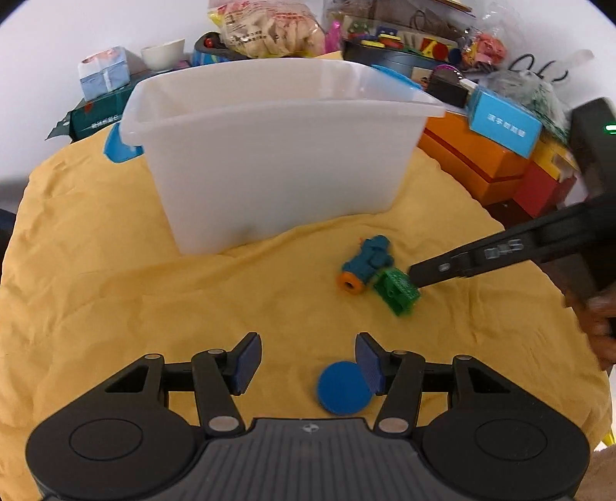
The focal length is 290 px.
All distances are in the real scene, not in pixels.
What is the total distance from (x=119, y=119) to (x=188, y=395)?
1.693 feet

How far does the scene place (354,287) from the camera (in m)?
0.236

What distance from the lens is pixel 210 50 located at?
1.335ft

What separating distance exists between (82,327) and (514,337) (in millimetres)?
392

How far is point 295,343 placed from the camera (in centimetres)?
20.9

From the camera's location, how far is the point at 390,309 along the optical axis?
0.235 m

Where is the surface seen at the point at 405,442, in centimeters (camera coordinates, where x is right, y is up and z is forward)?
(2.1, -3.7, 5.3)

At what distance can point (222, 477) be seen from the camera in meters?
0.043

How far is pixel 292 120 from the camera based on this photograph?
0.175 metres

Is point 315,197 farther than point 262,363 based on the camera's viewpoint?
Yes

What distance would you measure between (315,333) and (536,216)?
44.7cm

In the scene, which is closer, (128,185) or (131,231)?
(131,231)

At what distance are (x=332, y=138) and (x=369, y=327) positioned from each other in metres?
0.151

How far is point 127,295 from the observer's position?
8.29 inches

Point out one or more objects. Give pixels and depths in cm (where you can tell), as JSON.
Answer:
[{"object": "white plastic bin", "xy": [269, 165], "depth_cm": 20.2}, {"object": "light blue box", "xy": [504, 123], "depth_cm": 27.7}, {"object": "green box", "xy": [96, 119], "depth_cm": 37.0}, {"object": "yellow cloth", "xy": [96, 278], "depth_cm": 21.4}, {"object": "green toy", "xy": [396, 290], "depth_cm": 22.8}, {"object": "snack bag", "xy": [269, 27]}]

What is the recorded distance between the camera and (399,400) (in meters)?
0.070

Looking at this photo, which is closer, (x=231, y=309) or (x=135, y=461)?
(x=135, y=461)

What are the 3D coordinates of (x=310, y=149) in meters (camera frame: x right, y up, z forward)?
(0.001, 0.095, 0.205)
